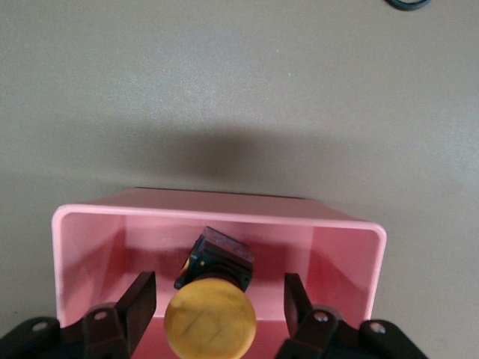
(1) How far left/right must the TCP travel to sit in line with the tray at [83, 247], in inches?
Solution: Left 2.5 inches
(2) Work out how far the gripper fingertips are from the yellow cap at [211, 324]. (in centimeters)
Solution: 4.7 centimeters
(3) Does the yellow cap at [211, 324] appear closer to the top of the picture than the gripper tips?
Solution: No
